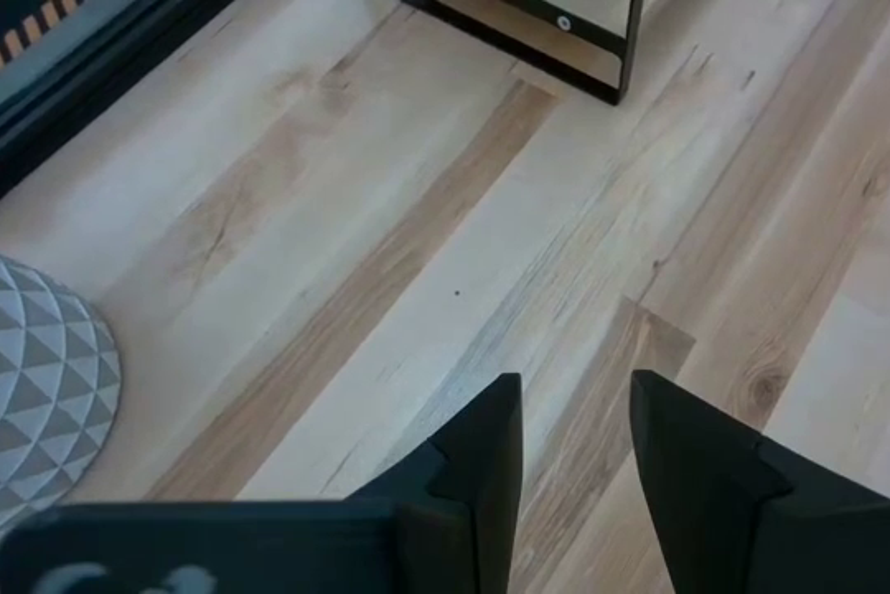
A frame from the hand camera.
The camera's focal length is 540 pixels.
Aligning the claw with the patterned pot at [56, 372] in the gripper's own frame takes 20.3 cm to the left and 4.6 cm down.
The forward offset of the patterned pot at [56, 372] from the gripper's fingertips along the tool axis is 9.7 cm.
